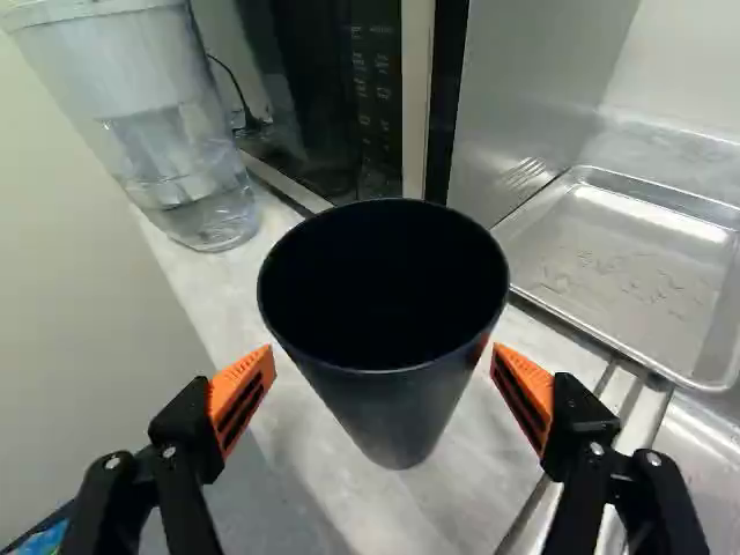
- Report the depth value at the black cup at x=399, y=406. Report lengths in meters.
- 0.089 m
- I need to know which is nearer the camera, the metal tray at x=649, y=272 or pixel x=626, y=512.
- Pixel x=626, y=512
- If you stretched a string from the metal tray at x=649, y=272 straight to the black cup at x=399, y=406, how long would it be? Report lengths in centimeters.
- 37.2 cm
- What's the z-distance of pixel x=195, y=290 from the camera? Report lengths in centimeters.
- 34.1 cm
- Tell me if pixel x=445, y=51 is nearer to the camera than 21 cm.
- Yes
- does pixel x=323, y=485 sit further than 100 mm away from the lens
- Yes
